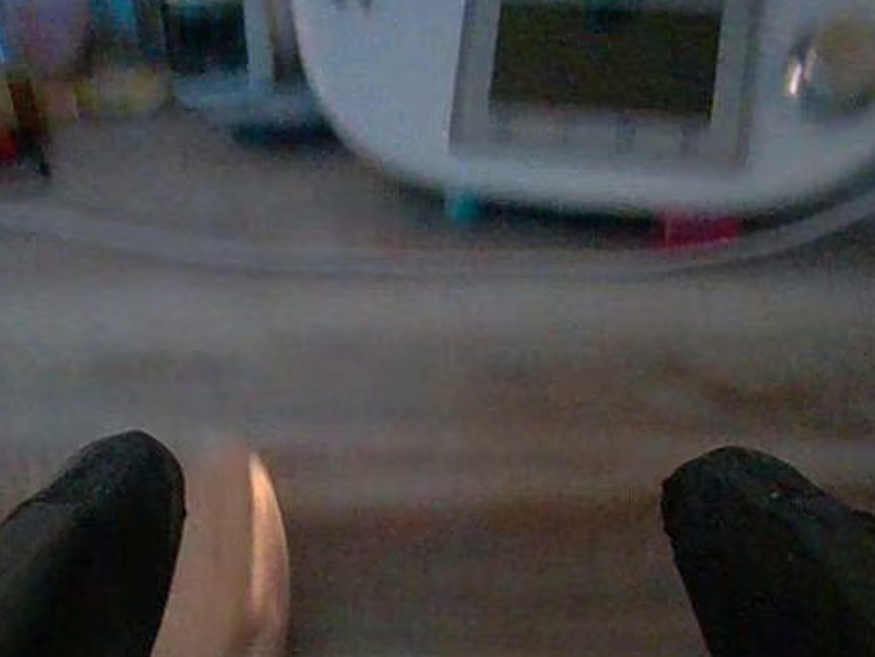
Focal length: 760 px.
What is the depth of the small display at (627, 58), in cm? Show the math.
Physical span ~ 8.3 cm
Opposite edges: (496, 50), (715, 64)
Span in pixels = sqrt((715 - 496)**2 + (64 - 50)**2) = 219 px
Distance = focal length * physical span / span in pixels = 760 * 8.3 / 219 = 28.8 cm
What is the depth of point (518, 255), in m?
0.30
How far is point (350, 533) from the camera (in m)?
0.18
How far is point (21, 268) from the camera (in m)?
0.28
